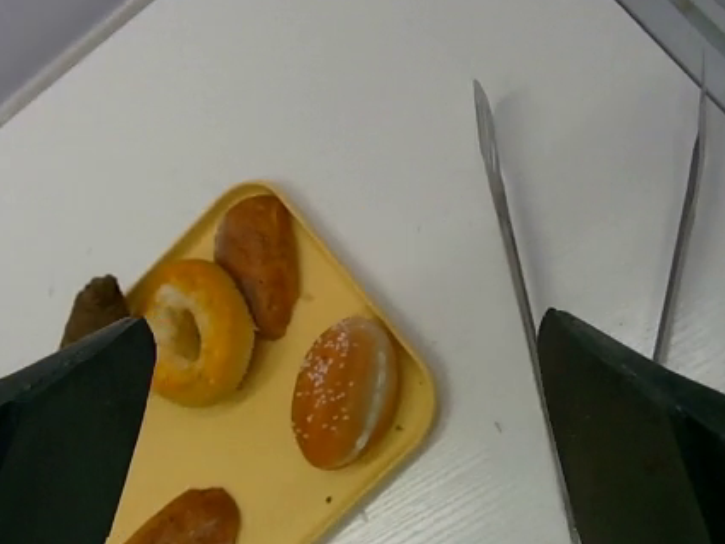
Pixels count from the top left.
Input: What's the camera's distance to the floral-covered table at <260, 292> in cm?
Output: floral-covered table not visible
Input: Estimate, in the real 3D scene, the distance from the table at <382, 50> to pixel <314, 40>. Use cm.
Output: 5.9
